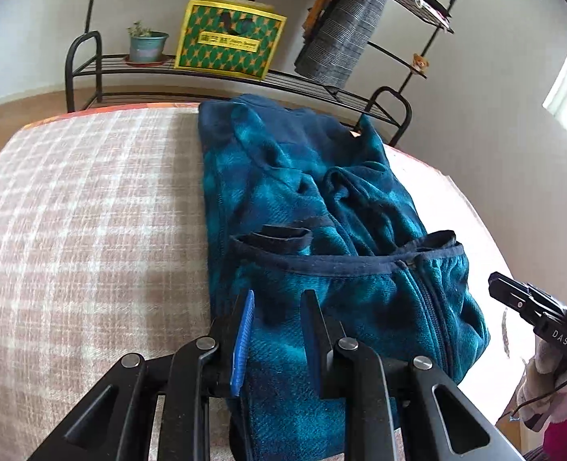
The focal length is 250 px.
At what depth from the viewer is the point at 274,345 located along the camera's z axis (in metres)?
0.148

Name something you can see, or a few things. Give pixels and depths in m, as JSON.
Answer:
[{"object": "pink-and-white checked bed cover", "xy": [73, 228], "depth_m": 0.192}, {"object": "folded teal plaid fleece", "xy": [316, 204], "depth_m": 0.242}]

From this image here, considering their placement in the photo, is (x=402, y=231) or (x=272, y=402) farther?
(x=402, y=231)

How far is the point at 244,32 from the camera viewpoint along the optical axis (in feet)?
2.076

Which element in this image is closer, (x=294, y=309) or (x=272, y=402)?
(x=272, y=402)

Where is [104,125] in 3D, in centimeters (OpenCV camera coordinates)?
(-29.2, -17.5, 30.1)

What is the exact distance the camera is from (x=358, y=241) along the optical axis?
0.846 ft

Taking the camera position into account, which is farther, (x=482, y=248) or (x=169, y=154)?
(x=482, y=248)

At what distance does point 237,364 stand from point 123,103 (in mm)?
1172

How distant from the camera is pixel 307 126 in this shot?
41.7 cm

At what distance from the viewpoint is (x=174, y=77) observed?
99.1 cm

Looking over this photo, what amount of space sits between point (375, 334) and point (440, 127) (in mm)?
1519

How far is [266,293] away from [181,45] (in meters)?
0.878

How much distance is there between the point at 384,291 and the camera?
0.593 feet

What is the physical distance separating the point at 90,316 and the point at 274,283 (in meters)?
0.162

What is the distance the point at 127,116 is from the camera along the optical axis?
1.074 feet

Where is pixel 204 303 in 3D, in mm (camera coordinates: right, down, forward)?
(-66, 61, 196)

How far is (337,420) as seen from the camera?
12.9cm
